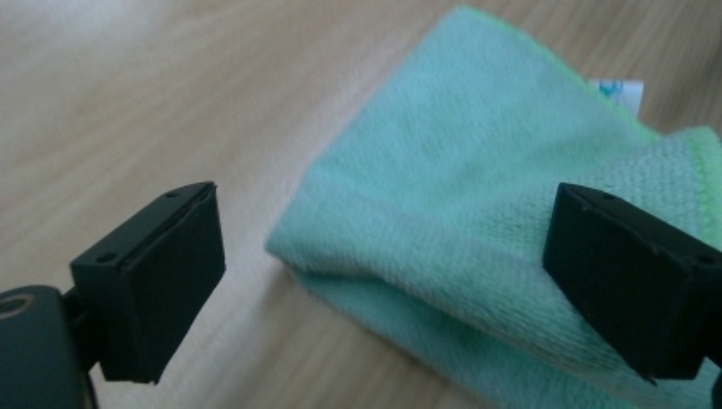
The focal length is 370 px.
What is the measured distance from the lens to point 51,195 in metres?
0.14

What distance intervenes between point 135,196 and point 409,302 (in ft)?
0.36

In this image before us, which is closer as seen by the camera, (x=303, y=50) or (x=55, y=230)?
(x=55, y=230)

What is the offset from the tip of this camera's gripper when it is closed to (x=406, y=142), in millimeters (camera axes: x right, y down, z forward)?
(5, -23, 12)

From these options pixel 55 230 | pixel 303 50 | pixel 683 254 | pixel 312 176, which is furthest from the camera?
pixel 303 50

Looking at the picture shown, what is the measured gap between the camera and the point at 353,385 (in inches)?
4.98

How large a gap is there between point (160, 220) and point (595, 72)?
0.620 ft

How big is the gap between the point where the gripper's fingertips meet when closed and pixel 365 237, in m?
0.02

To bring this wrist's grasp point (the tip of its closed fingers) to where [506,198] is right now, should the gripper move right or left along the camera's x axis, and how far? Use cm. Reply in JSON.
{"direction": "right", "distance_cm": 3.1}

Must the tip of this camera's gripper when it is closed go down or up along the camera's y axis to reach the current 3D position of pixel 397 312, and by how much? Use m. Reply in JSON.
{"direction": "down", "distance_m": 0.036}

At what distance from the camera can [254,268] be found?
0.447ft

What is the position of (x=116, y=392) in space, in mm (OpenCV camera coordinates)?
(-78, 60, 116)

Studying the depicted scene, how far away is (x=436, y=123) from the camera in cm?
12.6

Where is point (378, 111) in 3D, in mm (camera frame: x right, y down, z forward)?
(6, -32, 128)

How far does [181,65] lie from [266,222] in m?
0.08

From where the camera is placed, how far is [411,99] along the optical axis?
13.3 centimetres

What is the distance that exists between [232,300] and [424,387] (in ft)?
0.24

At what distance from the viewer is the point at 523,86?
138mm

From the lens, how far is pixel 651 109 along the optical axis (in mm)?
166

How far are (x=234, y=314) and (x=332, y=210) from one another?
0.06 metres

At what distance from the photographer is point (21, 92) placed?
0.15m

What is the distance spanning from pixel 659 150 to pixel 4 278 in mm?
214

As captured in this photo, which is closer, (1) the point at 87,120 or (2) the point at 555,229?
(2) the point at 555,229

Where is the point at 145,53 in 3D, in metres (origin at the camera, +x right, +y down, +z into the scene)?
(-0.095, -0.066, 0.161)

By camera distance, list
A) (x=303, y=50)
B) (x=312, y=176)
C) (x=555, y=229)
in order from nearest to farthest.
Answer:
1. (x=555, y=229)
2. (x=312, y=176)
3. (x=303, y=50)

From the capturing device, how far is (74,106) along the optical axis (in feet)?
0.50

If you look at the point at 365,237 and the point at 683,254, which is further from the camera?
the point at 365,237
